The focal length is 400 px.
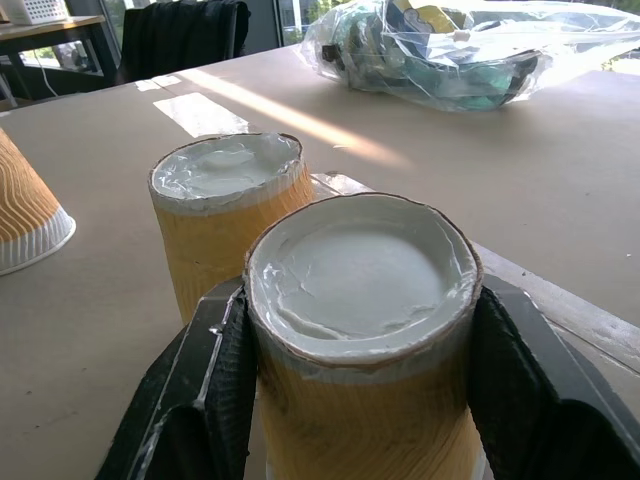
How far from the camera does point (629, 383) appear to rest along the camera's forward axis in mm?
144

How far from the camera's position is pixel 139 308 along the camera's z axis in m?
0.20

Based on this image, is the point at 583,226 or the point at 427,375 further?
the point at 583,226

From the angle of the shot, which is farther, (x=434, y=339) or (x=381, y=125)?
(x=381, y=125)

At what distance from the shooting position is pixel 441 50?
13.42 inches

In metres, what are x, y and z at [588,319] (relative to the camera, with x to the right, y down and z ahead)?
(0.119, 0.034, 0.169)

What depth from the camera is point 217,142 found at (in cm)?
14.6

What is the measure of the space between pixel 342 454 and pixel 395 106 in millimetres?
376

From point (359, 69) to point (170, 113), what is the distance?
0.22 metres

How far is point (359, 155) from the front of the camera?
318mm

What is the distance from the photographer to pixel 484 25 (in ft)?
1.17

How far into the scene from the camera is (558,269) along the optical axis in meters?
0.20

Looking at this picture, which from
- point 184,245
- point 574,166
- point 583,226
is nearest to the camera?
point 184,245

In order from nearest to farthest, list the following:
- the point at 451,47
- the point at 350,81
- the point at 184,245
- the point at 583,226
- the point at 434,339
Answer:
the point at 434,339 < the point at 184,245 < the point at 583,226 < the point at 451,47 < the point at 350,81

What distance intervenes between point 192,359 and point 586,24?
0.41 meters

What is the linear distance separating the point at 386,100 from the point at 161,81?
1.206 ft

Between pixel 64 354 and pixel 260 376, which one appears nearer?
pixel 260 376

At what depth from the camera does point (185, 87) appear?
544 millimetres

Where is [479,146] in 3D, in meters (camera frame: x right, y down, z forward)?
(0.134, -0.076, 0.316)

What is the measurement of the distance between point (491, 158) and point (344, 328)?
270 millimetres

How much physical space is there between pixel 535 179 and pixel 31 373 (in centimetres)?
30.7

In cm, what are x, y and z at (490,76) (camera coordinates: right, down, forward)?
(14.5, -13.4, 32.0)

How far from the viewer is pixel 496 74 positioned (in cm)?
31.8
